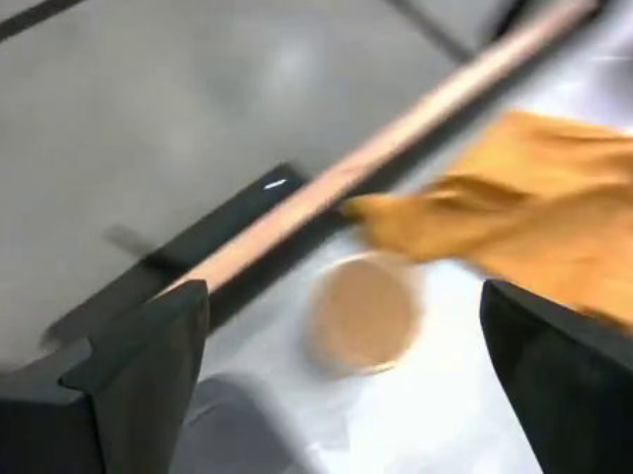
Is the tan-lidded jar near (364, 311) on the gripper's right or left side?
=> right
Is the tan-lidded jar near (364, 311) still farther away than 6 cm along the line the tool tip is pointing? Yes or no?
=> Yes.
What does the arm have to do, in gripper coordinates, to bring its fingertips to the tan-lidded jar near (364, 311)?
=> 1.7 cm to the right / 6.0 cm down / 9.7 cm forward.
